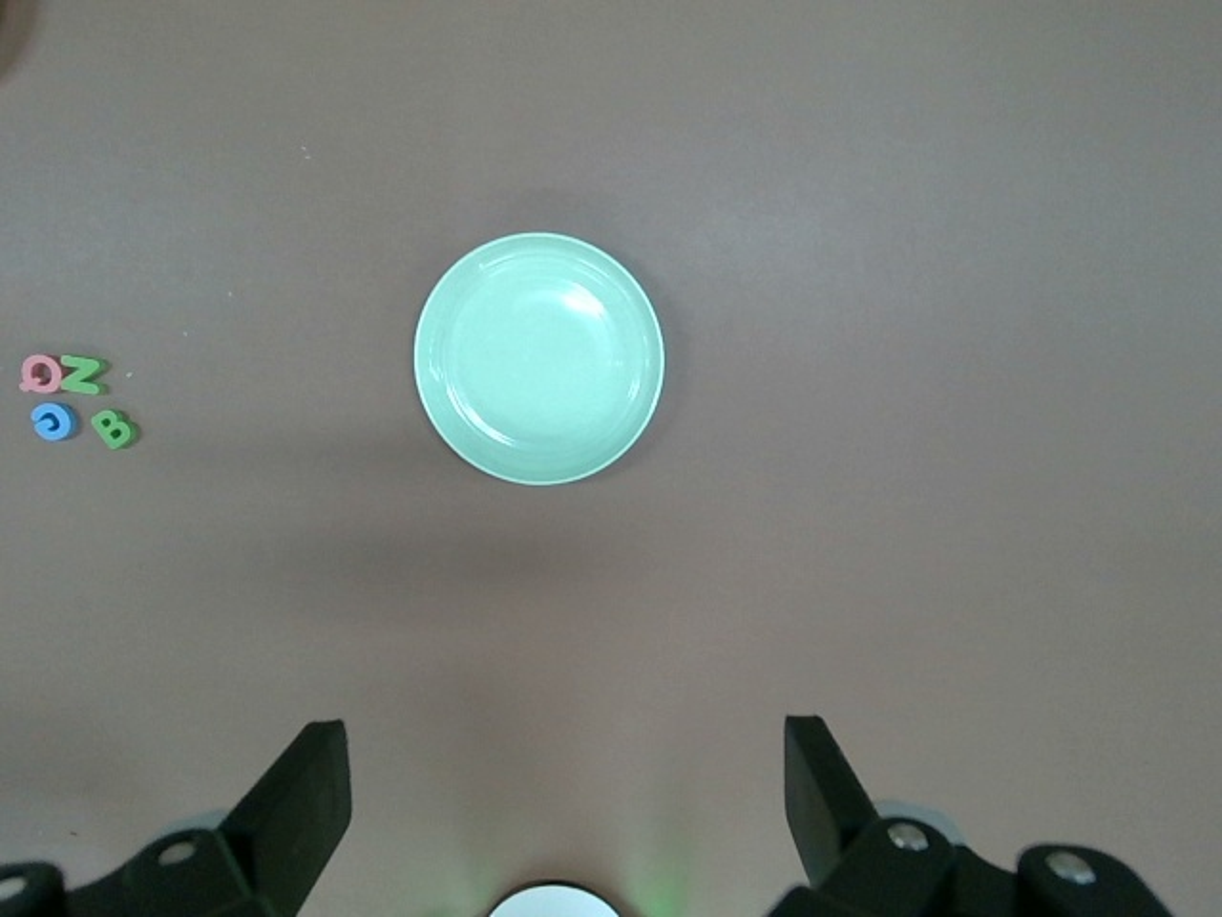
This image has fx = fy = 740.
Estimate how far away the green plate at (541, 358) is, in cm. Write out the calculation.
True span ≈ 19.6 cm
Edge pixels: (450, 269), (627, 446)
Apparent span = √((627 − 450)² + (446 − 269)²) = 250 px
Distance from the camera = focal length × true span ÷ apparent span = 740 × 19.6 ÷ 250 = 58.0 cm
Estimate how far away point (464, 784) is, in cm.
68.1
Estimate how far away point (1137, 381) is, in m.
0.606
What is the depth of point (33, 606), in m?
0.654
